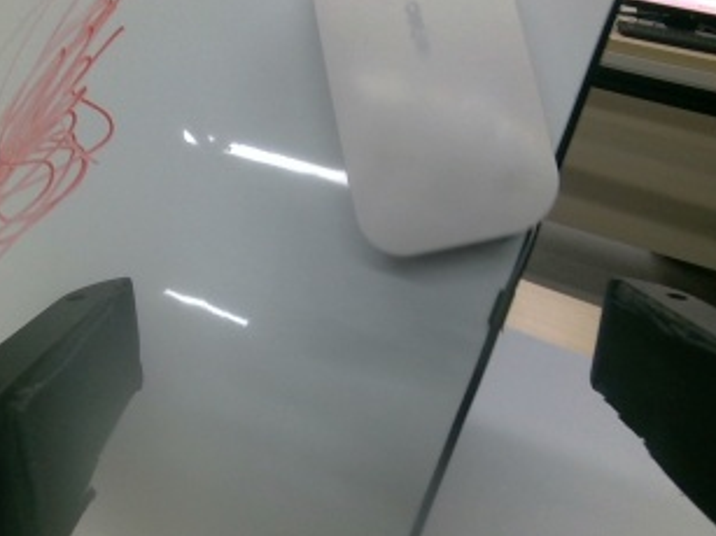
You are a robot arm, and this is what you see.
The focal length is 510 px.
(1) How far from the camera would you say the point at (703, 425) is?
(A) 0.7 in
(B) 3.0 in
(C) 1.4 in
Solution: B
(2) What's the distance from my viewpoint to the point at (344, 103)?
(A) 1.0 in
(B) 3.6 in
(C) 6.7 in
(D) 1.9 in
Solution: C
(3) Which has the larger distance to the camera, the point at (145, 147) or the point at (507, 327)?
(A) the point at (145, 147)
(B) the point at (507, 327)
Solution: B
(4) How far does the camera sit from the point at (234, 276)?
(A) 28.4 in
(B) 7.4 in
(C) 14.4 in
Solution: B
